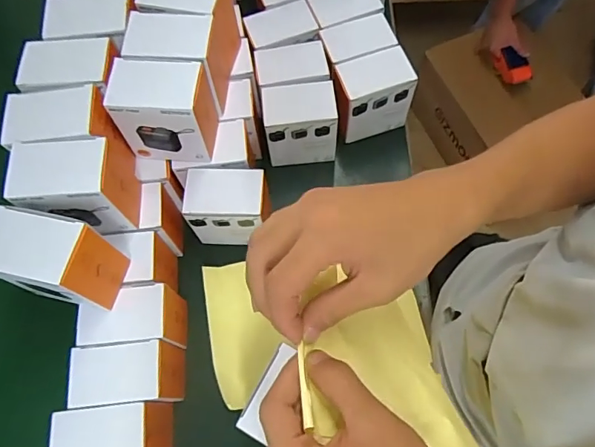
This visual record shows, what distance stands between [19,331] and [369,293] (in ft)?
2.69

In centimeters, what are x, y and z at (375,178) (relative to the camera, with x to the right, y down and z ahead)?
(12.1, -7.0, 72.4)

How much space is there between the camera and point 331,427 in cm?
27.2

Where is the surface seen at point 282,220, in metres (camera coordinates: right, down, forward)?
(-0.009, -0.001, 0.269)

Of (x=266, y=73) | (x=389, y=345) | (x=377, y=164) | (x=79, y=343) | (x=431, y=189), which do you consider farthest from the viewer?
(x=377, y=164)

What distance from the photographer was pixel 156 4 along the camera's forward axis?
54.2 centimetres

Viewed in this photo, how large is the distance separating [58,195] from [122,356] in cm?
18.6

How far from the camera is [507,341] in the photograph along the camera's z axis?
0.38 meters

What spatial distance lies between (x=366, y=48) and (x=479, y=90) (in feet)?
3.50

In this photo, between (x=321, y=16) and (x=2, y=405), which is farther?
(x=2, y=405)

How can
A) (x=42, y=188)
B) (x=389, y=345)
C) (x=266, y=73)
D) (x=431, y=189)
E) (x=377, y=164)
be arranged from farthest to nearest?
(x=377, y=164) > (x=266, y=73) > (x=42, y=188) > (x=389, y=345) > (x=431, y=189)

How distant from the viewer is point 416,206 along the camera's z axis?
267 millimetres

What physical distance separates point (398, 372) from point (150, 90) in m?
0.38

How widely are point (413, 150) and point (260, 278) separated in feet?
4.70

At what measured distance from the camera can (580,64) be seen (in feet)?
5.08

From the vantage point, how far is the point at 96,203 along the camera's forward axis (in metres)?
0.48

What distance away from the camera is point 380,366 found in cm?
30.5

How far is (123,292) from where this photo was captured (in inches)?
21.01

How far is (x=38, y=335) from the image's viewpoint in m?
0.87

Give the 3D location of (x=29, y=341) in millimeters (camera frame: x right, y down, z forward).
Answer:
(-494, 218, 859)

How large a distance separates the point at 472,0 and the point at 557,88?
0.42 m

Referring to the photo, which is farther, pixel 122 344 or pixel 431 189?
pixel 122 344

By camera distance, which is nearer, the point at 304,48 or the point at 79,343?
the point at 79,343
